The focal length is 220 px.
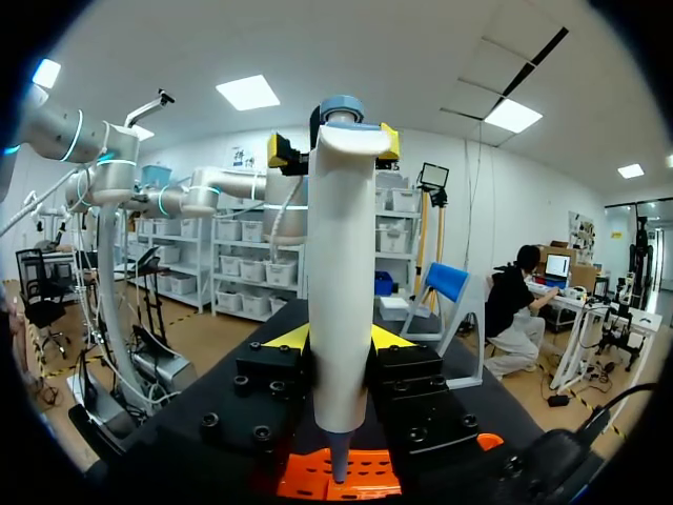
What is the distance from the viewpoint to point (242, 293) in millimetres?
2440

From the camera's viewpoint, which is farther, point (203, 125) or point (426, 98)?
point (203, 125)

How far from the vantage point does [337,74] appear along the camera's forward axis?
165.5cm

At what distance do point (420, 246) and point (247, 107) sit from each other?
257.1 cm

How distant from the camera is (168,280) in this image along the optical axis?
2.589 m

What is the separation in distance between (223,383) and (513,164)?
12.897 ft

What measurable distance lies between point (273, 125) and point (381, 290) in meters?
2.646

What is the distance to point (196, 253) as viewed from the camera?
2896 mm

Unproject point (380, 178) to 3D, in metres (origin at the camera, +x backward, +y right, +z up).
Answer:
(-2.672, 0.489, 0.851)

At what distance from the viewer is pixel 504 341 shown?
1.297 metres

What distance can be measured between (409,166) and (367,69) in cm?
140.6

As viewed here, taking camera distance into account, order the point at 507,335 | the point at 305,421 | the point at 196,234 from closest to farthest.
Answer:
the point at 305,421, the point at 507,335, the point at 196,234

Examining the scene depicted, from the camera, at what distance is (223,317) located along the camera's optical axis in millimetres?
2425

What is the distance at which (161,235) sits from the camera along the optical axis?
247.1 centimetres

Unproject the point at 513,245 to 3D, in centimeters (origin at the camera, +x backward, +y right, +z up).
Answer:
(-253.0, 252.3, 0.7)

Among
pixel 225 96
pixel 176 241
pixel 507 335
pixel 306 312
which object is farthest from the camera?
pixel 176 241

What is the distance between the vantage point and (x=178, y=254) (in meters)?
2.772

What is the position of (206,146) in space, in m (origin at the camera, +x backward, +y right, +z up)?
(-2.913, -2.224, 1.643)

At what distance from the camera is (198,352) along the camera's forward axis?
1.521 meters

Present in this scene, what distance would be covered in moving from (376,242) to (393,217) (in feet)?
1.131

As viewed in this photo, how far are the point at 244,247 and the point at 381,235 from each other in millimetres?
1823

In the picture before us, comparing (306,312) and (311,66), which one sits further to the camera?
(311,66)

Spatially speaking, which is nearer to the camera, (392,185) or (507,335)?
(507,335)
